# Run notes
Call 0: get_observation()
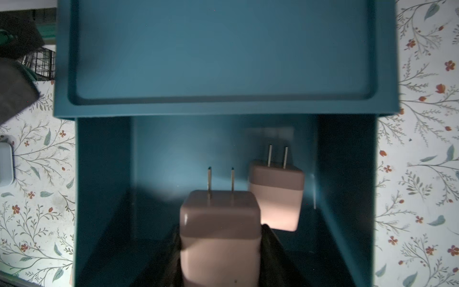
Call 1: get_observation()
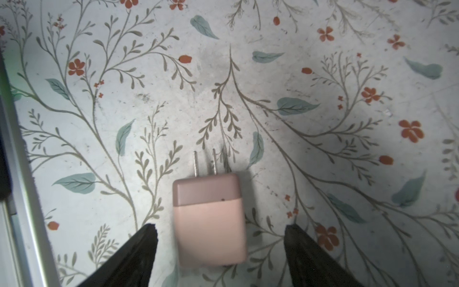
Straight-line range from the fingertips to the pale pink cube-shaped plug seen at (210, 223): 0.011 meters.
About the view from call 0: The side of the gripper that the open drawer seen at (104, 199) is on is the left.
